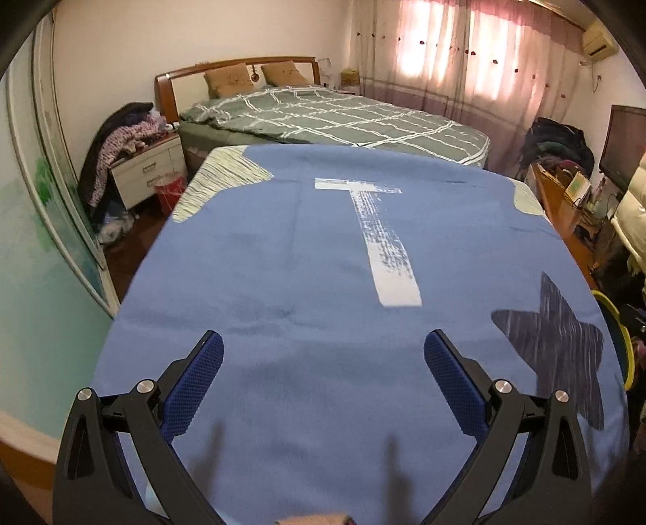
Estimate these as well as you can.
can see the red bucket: Y.
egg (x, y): Not in the image.
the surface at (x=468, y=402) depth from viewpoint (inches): 2.5
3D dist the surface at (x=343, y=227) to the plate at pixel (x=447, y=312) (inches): Not in frame.
